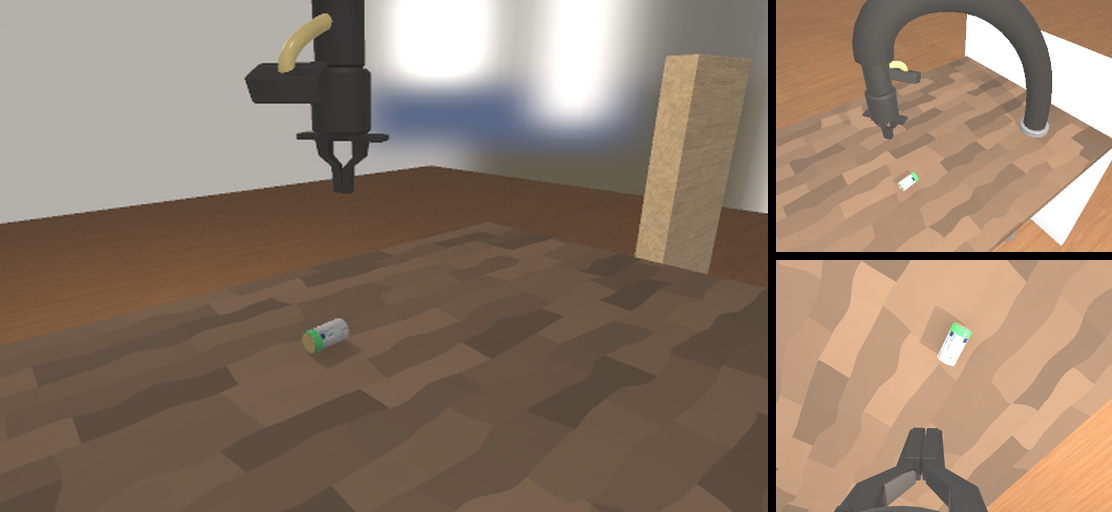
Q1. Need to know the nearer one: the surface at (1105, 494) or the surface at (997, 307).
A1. the surface at (997, 307)

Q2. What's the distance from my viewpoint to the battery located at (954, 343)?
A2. approx. 253 mm

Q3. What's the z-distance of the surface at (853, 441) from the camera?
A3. approx. 350 mm

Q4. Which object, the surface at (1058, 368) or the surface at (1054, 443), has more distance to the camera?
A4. the surface at (1054, 443)

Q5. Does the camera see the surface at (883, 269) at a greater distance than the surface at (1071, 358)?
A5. nope

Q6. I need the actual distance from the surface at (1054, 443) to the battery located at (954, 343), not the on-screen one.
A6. approx. 254 mm

